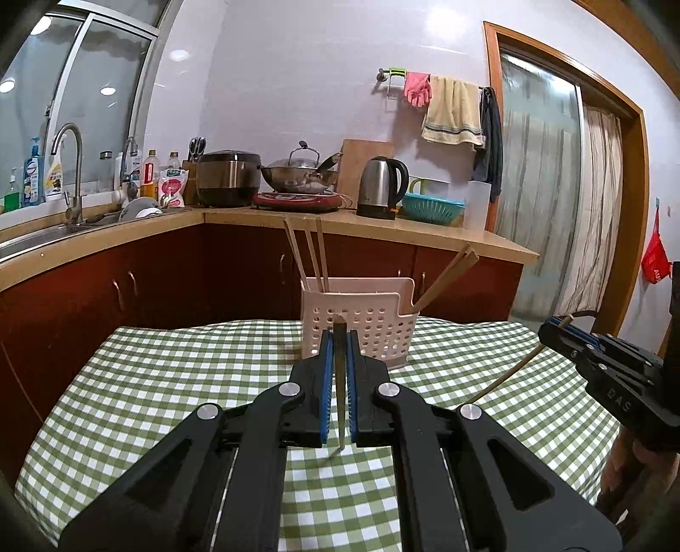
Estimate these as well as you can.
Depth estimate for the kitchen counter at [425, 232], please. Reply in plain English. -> From where the picture was taken, the kitchen counter at [425, 232] is about 730 mm away.
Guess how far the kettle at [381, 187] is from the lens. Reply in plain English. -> In camera coordinates, the kettle at [381, 187] has a depth of 903 mm.
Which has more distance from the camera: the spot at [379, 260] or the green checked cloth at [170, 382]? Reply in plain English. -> For the green checked cloth at [170, 382] versus the spot at [379, 260], the deeper object is the spot at [379, 260].
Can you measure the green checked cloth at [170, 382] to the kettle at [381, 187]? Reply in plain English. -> Straight-line distance, the green checked cloth at [170, 382] to the kettle at [381, 187]: 861 mm.
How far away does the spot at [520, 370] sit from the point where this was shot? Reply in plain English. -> In this image, the depth of the spot at [520, 370] is roughly 411 mm.
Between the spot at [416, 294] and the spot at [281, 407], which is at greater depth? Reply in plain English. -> Comparing how far the spot at [416, 294] and the spot at [281, 407] are from the camera, the farther is the spot at [416, 294].
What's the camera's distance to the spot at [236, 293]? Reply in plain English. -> From the lens, the spot at [236, 293] is about 899 mm away.
